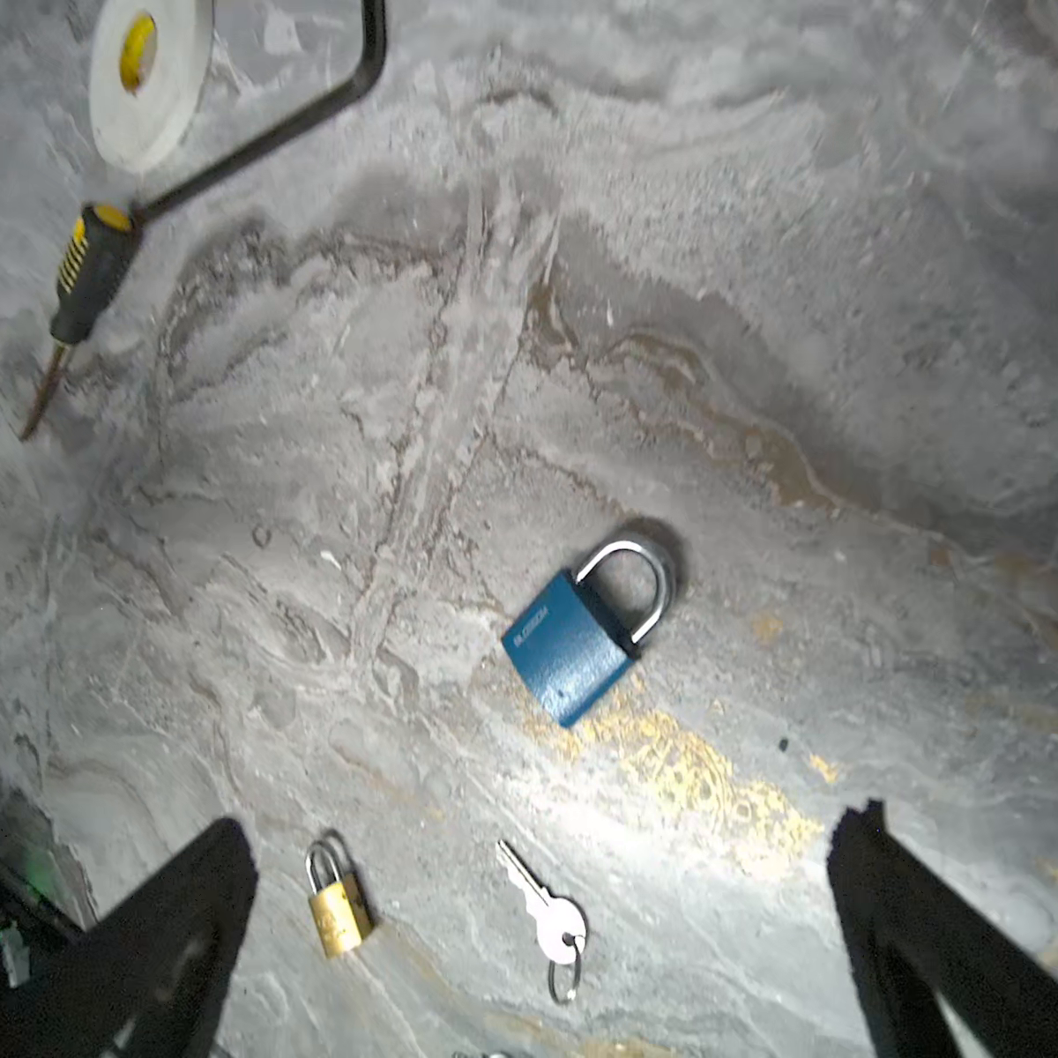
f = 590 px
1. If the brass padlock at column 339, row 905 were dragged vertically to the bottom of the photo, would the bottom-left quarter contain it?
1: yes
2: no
1
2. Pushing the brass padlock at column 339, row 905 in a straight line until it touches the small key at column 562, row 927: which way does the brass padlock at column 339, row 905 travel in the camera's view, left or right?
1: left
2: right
2
